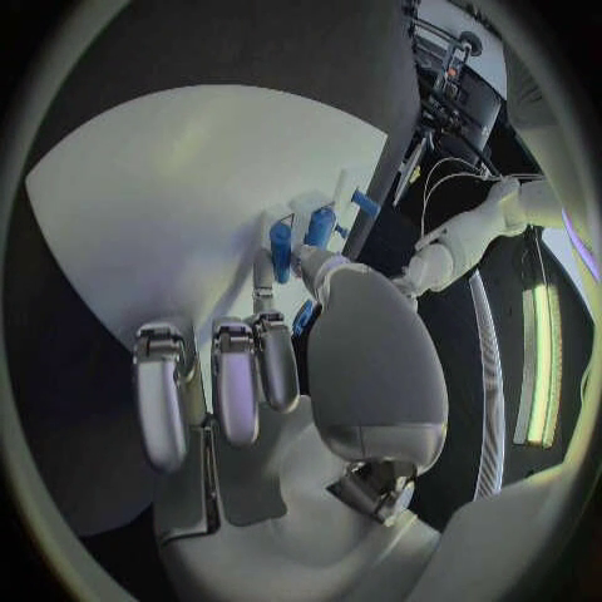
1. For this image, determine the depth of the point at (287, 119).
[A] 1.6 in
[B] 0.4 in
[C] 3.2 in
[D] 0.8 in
[C]
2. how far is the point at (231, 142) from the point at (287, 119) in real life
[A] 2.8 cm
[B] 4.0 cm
[B]
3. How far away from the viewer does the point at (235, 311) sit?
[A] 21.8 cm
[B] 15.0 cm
[B]
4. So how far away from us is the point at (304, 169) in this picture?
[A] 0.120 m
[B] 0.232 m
[A]
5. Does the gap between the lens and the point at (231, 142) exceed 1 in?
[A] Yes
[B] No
[A]
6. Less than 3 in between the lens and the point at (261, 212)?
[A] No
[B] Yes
[A]
